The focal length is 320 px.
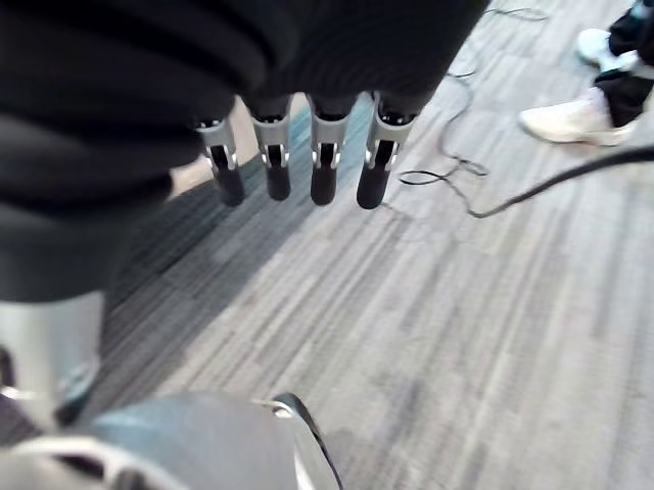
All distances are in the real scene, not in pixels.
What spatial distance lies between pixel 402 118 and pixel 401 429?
0.490 m

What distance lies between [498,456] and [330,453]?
0.796 feet

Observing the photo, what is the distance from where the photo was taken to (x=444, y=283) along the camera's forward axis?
0.628 m

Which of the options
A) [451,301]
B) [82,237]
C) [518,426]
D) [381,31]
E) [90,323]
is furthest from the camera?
[451,301]

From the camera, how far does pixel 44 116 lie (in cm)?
6.9

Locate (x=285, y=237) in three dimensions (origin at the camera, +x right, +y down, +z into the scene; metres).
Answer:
(-0.076, -0.058, 0.705)

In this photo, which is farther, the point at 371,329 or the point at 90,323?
the point at 371,329

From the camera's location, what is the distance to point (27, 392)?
149 millimetres

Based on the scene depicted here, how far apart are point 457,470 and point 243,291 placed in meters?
0.456

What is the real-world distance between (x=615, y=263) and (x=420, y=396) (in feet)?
1.630

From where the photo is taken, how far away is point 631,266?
25.03 inches

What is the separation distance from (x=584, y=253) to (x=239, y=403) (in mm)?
745

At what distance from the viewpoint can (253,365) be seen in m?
0.548

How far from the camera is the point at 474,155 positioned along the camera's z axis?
830mm

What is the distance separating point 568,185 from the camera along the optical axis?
30.08 inches

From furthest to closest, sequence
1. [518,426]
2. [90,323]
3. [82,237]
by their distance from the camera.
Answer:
[518,426], [90,323], [82,237]

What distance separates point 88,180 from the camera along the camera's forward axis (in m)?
0.085

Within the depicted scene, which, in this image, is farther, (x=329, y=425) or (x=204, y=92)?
(x=329, y=425)

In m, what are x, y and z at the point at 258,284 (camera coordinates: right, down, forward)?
(-0.124, 0.042, 0.641)

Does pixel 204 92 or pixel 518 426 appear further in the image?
pixel 518 426

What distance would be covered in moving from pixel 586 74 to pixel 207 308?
4.357 feet

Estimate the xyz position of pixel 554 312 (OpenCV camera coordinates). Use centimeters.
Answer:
(42.8, 9.0, 58.6)

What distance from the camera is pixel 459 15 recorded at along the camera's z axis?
6.9 cm
